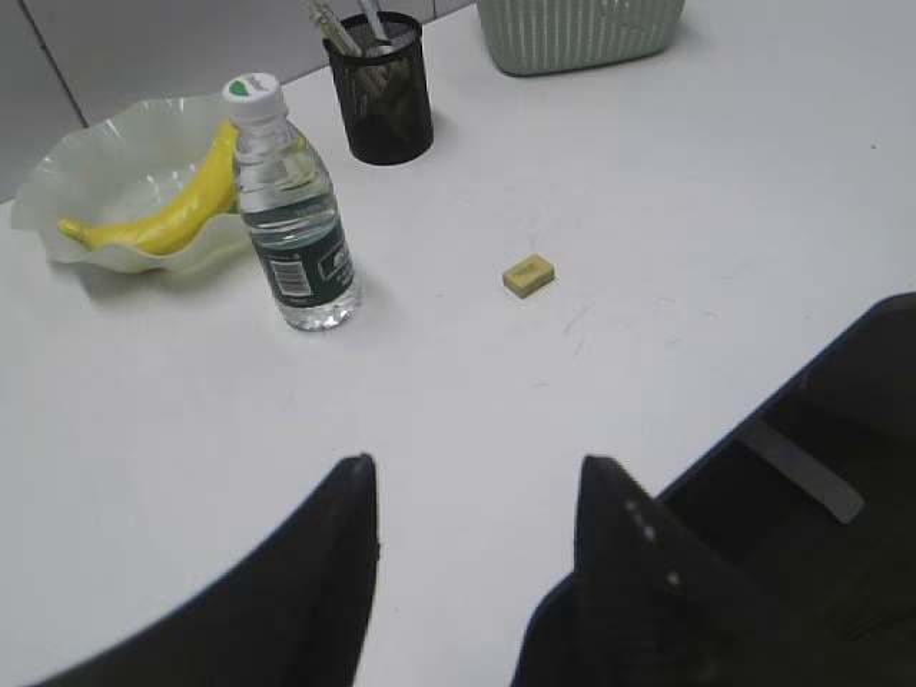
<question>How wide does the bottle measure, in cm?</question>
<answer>About 5.6 cm</answer>
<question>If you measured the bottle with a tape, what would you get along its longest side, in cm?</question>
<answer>About 17.2 cm</answer>
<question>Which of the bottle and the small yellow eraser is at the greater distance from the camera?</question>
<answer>The small yellow eraser</answer>
